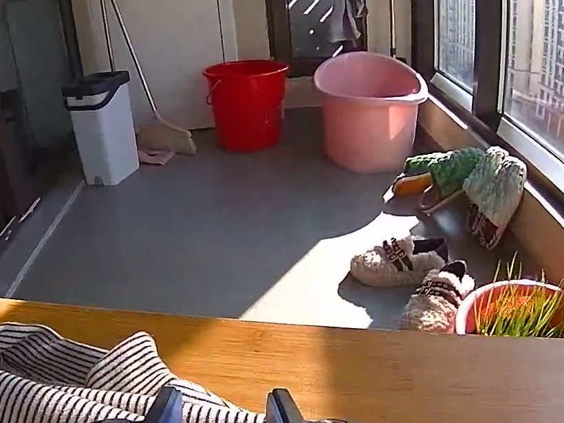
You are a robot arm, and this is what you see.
Which way should the camera pan to bring the white bin located at [101, 123] to the middle of the frame: left or right?
A: left B: right
A
If someone accidentally deleted half the image and the potted plant located at [524, 309] vanished, which half went, right or left?
A: right B: left
A
Because of the white bin located at [101, 123], which side of the frame is the risky lane, right or left?
A: left B: right
A
